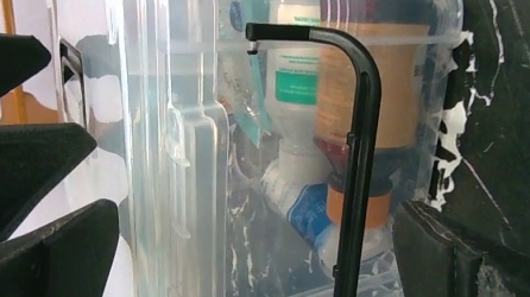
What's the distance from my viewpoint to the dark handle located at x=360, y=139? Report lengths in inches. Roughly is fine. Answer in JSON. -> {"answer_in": 5}
